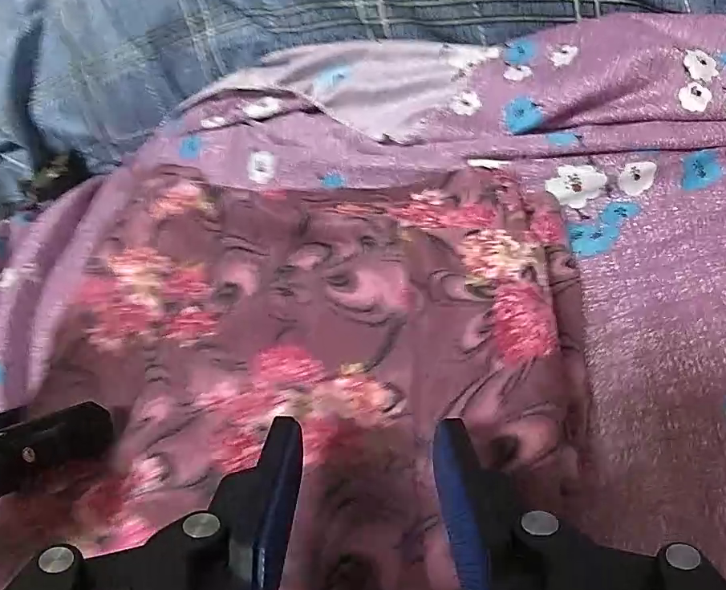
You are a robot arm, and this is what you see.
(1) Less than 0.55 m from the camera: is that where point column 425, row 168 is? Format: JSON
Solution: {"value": true}
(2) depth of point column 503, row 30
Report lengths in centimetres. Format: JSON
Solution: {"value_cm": 29.1}
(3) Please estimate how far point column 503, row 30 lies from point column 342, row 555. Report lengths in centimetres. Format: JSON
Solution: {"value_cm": 31.9}
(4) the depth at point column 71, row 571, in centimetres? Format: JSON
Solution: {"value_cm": 6.0}
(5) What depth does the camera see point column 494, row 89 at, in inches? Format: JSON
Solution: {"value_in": 10.4}
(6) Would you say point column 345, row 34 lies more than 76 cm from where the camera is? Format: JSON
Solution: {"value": false}
